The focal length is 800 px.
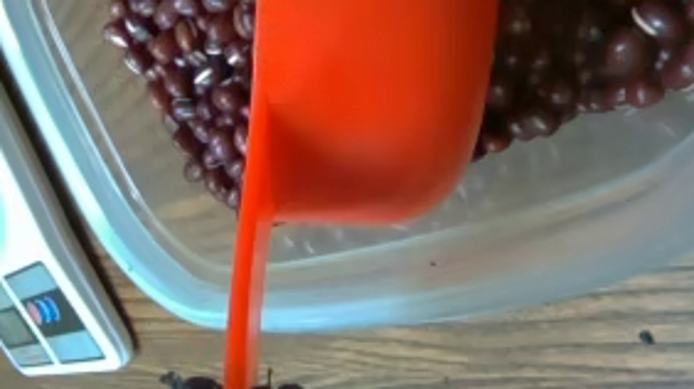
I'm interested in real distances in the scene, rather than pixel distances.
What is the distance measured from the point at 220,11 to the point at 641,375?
0.12 meters

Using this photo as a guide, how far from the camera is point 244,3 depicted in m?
0.16

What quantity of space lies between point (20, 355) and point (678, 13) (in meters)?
0.43

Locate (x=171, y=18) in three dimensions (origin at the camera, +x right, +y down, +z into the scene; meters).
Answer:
(-0.039, -0.039, 0.172)

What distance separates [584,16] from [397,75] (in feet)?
0.14

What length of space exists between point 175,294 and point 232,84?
46mm

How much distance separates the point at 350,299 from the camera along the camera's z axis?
13.0cm

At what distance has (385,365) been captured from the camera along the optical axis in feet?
0.84

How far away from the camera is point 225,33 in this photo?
165mm

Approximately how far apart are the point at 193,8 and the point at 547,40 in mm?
75

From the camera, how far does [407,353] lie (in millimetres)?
247

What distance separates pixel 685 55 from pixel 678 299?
78 mm

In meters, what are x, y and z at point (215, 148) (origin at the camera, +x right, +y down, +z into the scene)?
(-0.030, -0.010, 0.177)

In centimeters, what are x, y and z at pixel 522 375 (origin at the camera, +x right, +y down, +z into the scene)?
(4.5, 4.7, 21.8)

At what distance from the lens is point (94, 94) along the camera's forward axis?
0.18 meters

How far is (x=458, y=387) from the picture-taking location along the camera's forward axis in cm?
23.6

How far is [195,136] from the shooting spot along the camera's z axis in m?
0.18

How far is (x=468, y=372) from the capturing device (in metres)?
0.23
